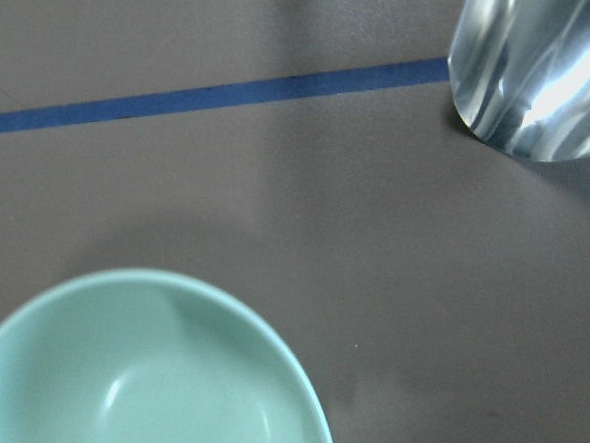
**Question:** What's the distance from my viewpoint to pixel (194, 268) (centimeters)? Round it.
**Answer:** 21 centimeters.

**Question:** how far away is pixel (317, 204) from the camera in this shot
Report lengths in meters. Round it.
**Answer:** 0.20 meters.

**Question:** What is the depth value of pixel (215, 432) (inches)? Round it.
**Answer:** 8 inches.

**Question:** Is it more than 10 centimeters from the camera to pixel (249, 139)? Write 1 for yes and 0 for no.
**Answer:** 1

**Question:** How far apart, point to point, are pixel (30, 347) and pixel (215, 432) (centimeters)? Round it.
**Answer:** 8 centimeters.

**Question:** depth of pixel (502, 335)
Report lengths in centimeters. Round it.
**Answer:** 19 centimeters.

